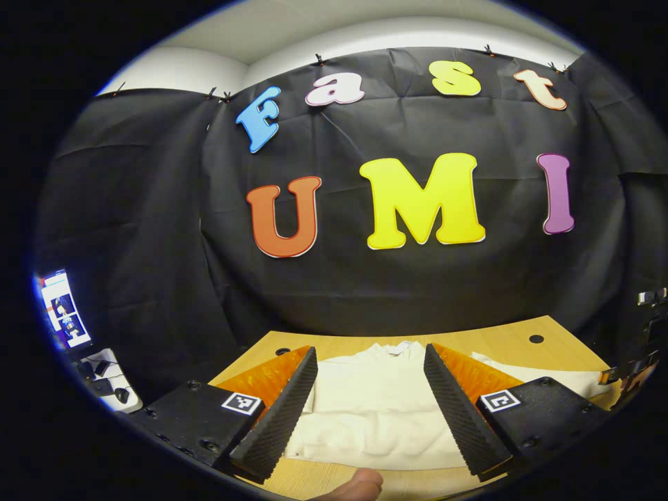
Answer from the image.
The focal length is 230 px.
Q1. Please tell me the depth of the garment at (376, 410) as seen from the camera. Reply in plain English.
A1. Roughly 13.3 inches from the viewpoint.

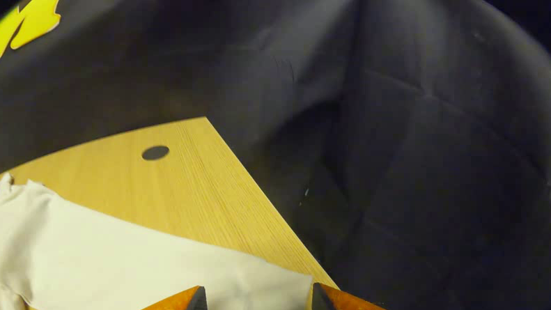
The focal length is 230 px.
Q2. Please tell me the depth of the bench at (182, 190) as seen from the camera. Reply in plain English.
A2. Roughly 10.9 inches from the viewpoint.

